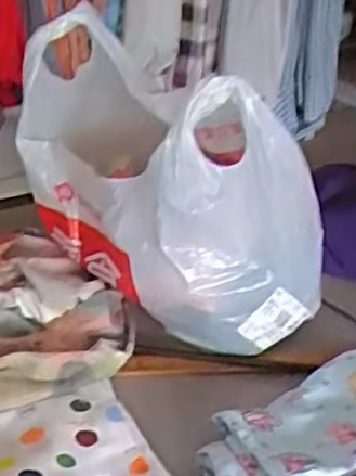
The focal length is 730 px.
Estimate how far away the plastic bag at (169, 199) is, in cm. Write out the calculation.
Edges: (23, 66), (322, 294)
Actual size ≈ 36.8 cm
Size in the image = √((322 − 23)² + (294 − 66)²) = 376 px
Depth = focal length × actual size / size in the image = 730 × 36.8 / 376 = 71.4 cm
